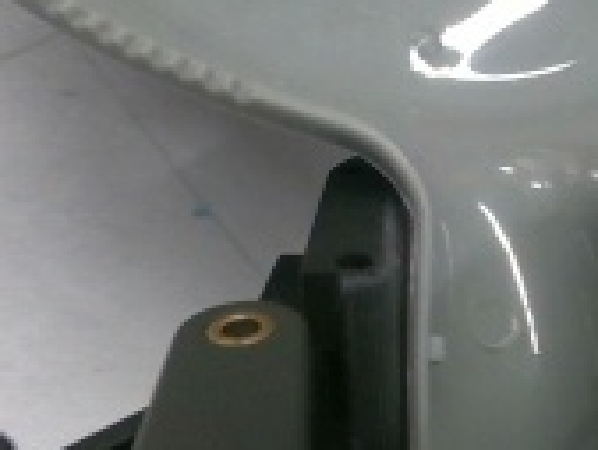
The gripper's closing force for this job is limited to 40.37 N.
Work out how far point x=493, y=189 is from the camera's viewpoint.
Answer:
Point x=493, y=189 lies at roughly 9.0 cm from the camera.
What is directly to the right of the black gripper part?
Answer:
A shiny grey object with a raised rim is right next to it.
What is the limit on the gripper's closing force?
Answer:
40.37 N
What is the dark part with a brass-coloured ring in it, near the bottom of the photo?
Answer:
It looks like part of the robot's gripper.
How far is point x=136, y=320 from me, looking through this camera?
Answer:
From the viewpoint of this photo, point x=136, y=320 is 13.6 cm away.
Report the depth value at point x=444, y=8.
Answer:
In this image, the depth of point x=444, y=8 is roughly 11.7 cm.
Okay, point x=125, y=193 versus the spot at x=539, y=448: which one's closer to the camera?
Answer:
Between point x=125, y=193 and the spot at x=539, y=448, the lens is nearest to the spot at x=539, y=448.
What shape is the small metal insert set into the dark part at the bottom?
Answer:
It is a round ring with a hole in the middle.
